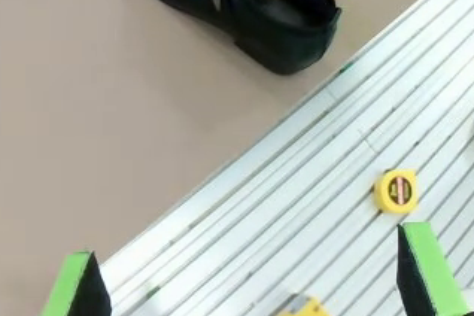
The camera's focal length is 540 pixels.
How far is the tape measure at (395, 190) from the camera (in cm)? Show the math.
Actual span ≈ 5.8 cm
Opposite edges: (395, 170), (395, 213)
Span in pixels = 213 − 170 = 43 px
Distance = focal length × actual span ÷ span in pixels = 540 × 5.8 ÷ 43 = 72.8 cm
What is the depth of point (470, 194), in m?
0.77
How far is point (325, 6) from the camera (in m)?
0.51
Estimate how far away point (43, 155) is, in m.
0.46
